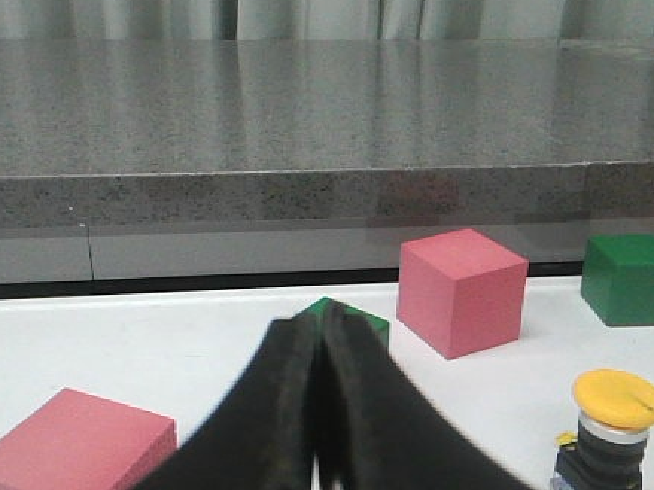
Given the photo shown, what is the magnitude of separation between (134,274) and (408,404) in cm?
50.0

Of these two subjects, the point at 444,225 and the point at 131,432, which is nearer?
the point at 131,432

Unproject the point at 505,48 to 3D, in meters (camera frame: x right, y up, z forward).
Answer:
(0.261, 0.287, 1.054)

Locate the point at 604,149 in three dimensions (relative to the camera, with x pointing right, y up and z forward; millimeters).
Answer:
(219, 76, 580)

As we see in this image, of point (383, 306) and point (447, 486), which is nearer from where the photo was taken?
point (447, 486)

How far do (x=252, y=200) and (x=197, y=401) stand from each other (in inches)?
6.18

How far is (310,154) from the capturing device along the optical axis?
567 mm

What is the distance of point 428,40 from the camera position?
1.11m

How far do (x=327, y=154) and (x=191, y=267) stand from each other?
137mm

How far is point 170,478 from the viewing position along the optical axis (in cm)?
6.9

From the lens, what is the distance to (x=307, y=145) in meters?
0.59

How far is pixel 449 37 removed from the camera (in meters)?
1.16

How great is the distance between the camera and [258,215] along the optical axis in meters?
0.54

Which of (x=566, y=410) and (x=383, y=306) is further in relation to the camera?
(x=383, y=306)

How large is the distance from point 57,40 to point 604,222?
33.28 inches

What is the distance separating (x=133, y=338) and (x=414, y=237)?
21.8 centimetres

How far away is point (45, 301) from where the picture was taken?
1.789 ft

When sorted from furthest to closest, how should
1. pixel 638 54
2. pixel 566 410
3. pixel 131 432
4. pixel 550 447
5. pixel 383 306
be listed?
pixel 638 54, pixel 383 306, pixel 566 410, pixel 550 447, pixel 131 432

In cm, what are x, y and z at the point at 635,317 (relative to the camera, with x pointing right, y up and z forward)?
(21.4, -5.0, 51.8)

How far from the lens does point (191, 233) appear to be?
54.7cm

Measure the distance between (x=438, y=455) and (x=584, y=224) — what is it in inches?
20.91

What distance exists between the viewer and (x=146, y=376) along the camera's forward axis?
464 mm

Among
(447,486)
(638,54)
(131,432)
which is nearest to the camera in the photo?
(447,486)
